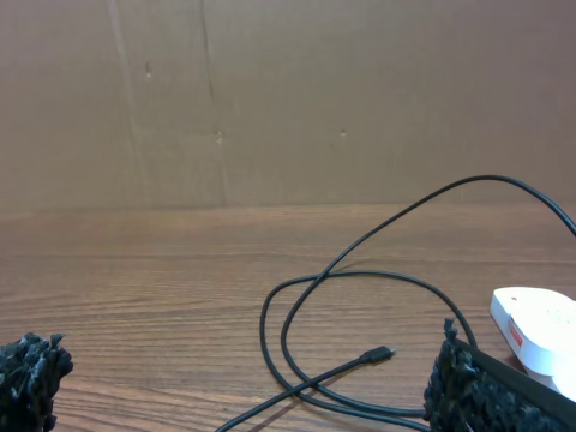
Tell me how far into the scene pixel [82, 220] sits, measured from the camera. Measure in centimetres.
63.8 cm
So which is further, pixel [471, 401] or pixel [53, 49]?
Pixel [53, 49]
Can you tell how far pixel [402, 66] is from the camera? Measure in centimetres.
54.8 cm
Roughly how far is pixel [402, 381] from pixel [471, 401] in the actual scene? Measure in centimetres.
25.6 cm
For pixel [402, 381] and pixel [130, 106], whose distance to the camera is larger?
Pixel [130, 106]
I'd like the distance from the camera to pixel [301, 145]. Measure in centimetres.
60.4 cm
